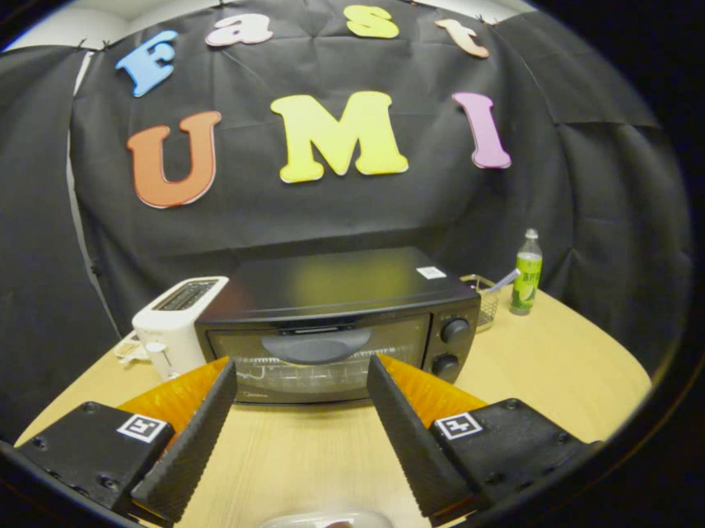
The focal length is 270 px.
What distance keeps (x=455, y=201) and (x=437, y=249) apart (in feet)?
0.559

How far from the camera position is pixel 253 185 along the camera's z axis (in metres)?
0.661

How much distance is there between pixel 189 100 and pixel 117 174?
36.6cm

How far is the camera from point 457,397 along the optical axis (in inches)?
3.83

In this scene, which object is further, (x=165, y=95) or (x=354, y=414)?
(x=165, y=95)

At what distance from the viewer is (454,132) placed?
2.262 ft

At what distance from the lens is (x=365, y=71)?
25.70 inches

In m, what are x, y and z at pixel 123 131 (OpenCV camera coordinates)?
(-0.741, -0.536, 0.547)

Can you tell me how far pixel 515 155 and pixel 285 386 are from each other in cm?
97.4

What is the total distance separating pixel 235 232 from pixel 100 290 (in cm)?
61.0

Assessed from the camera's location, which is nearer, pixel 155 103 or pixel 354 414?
pixel 354 414

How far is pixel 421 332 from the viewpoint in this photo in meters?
0.287

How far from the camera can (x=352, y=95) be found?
2.180ft

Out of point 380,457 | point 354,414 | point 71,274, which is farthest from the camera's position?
point 71,274

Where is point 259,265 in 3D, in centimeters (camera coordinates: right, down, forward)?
(-15.5, 0.2, 43.0)

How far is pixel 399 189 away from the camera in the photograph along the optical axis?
2.323 ft

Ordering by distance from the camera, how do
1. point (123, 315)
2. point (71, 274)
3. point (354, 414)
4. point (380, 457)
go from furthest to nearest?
1. point (123, 315)
2. point (71, 274)
3. point (354, 414)
4. point (380, 457)

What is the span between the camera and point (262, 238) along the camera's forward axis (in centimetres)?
68.3

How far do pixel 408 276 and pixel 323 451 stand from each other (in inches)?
10.88

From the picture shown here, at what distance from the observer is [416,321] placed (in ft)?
0.917

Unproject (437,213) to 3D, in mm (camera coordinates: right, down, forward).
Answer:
(245, -161, 726)

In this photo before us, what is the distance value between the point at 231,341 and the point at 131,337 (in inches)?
18.34

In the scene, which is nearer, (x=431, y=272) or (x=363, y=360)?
(x=363, y=360)
